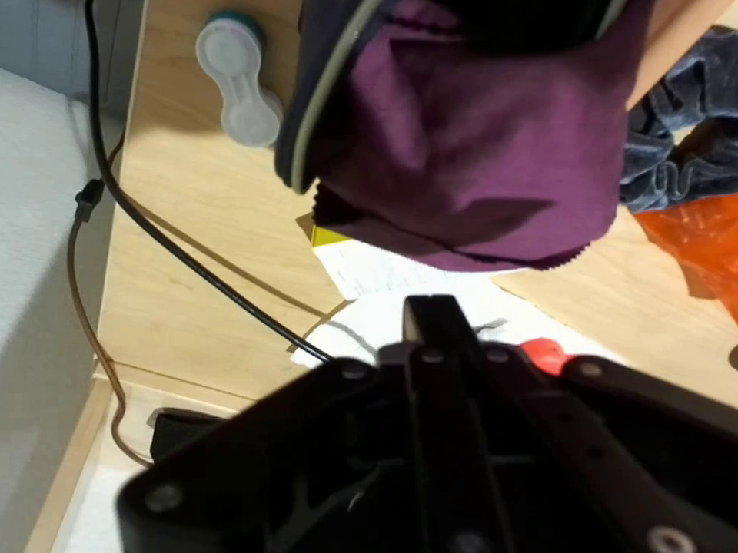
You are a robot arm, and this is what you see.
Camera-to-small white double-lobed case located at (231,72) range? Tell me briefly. Somewhere near 9.9 inches.
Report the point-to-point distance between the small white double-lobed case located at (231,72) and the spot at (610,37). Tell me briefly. Looks like 6.7 inches.
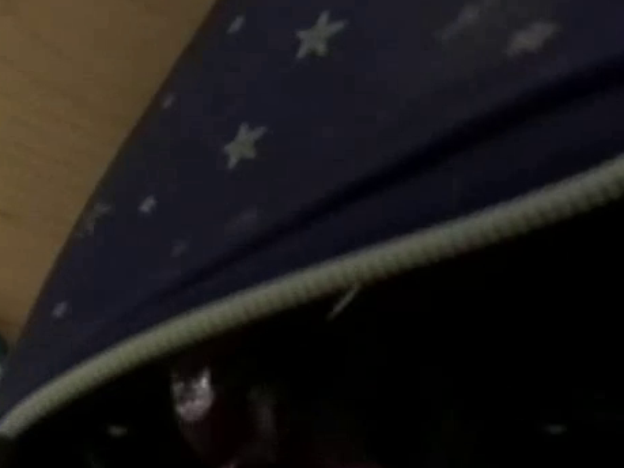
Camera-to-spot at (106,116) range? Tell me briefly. Somewhere near 9.0 inches.
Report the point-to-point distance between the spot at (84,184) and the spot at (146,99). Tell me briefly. Looks like 1.0 inches.
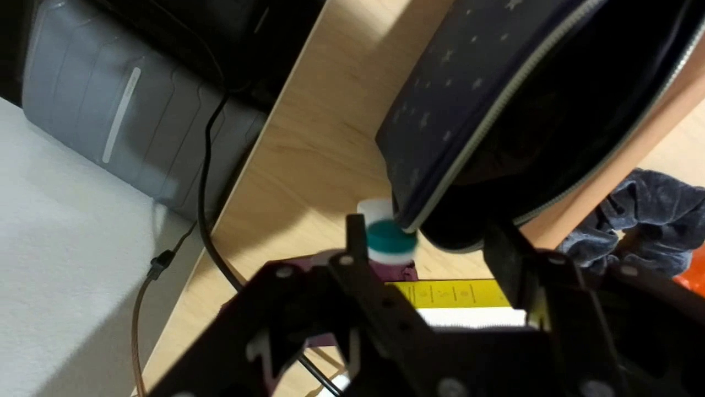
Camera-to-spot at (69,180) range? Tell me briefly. Somewhere near 36.3 inches.
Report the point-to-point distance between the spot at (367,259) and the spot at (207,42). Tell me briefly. Looks like 31.0 inches.
